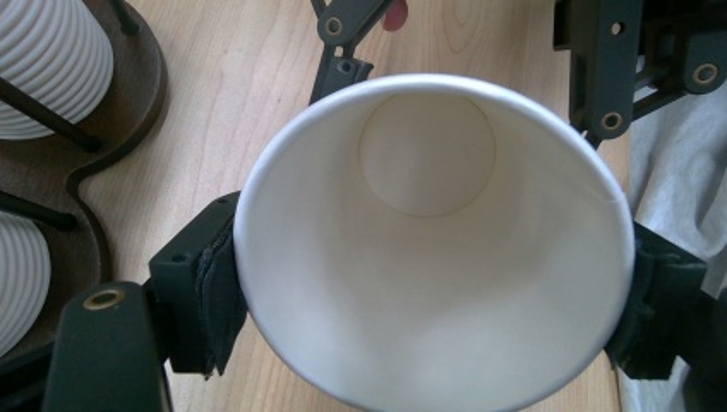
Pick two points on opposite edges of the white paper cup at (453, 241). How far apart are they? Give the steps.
Physical size ≈ 7.5 cm
Opposite edges: (235, 246), (631, 238)
Size in the image = √((631 − 235)² + (246 − 238)²) = 396 px
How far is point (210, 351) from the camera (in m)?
0.07
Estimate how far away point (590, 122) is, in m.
0.10
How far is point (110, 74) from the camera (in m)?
0.18
